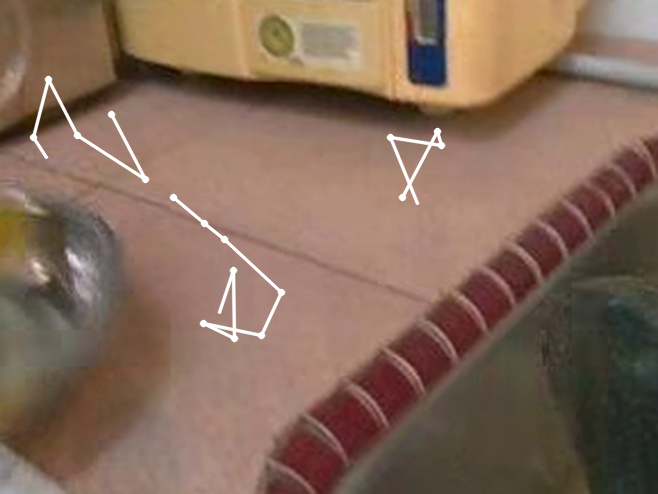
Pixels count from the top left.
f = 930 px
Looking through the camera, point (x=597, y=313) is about 97 mm away.
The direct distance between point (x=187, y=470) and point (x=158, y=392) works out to 37 mm.
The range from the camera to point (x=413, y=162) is 404 mm.
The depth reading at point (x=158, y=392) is 279 mm.
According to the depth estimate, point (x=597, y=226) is 366 mm from the camera.
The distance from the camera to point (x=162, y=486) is 244 mm.
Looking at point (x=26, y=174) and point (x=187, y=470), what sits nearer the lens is point (x=187, y=470).
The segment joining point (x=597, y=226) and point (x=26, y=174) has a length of 256 mm.
